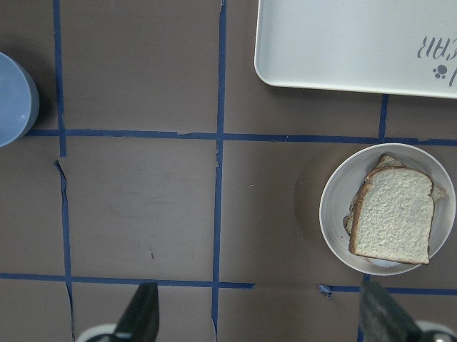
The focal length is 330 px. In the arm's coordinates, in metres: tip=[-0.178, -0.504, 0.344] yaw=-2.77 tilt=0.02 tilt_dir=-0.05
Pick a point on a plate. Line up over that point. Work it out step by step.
Plate: at (345, 182)
Where the gripper would land: (243, 185)
Offset right in the picture ≈ 0.152 m
Offset up in the picture ≈ 0.003 m
Picture right, in the arm's axes = (cos(yaw), sin(yaw)) = (cos(-2.77), sin(-2.77)) = (-0.932, -0.363)
Picture up, in the arm's axes = (-sin(yaw), cos(yaw)) = (0.363, -0.932)
Move = offset right * picture right + offset up * picture up = 0.152 * (-0.932, -0.363) + 0.003 * (0.363, -0.932) = (-0.141, -0.058) m
Goal = tip + move = (-0.178, -0.504) + (-0.141, -0.058) = (-0.319, -0.562) m
Distance to move = sqrt((-0.141)^2 + (-0.058)^2) = 0.152 m
Lined up already (within 0.02 m)? 0.152 >= 0.02, so no
